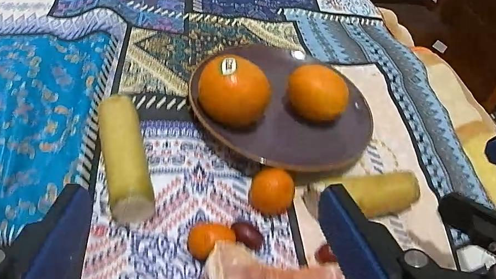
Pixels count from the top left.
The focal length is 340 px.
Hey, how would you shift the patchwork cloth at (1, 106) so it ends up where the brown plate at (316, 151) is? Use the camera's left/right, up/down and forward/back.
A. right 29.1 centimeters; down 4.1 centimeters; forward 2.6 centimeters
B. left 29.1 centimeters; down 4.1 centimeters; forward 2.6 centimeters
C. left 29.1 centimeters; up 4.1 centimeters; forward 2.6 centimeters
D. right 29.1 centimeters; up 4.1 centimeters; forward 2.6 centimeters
A. right 29.1 centimeters; down 4.1 centimeters; forward 2.6 centimeters
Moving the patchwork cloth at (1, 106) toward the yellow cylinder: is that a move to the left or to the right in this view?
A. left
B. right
B. right
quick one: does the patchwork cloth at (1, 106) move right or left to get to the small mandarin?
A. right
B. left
A. right
